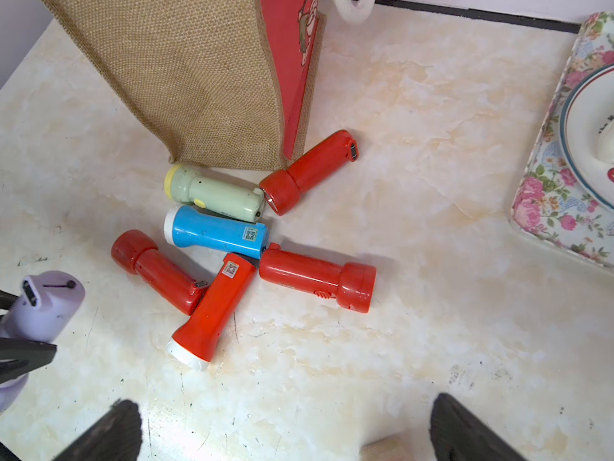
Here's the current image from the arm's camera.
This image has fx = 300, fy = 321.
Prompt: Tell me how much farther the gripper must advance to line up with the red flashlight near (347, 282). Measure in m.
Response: About 0.185 m, forward only.

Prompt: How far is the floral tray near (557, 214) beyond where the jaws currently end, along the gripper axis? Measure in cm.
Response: 23.5 cm or so.

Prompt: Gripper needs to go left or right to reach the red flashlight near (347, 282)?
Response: It's right for the red flashlight near (347, 282).

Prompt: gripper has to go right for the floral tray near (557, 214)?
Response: yes

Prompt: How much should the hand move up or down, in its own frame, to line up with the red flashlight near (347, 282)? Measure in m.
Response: Go 0.073 m down.

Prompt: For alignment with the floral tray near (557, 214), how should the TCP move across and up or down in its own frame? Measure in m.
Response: Shift 0.285 m right and 0.025 m down.

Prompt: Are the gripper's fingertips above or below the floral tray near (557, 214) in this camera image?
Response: The gripper's fingertips appear below the floral tray near (557, 214) in the camera image.

